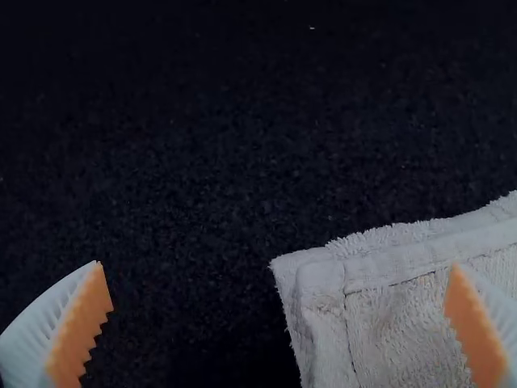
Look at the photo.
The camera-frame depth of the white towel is 14.0 centimetres.
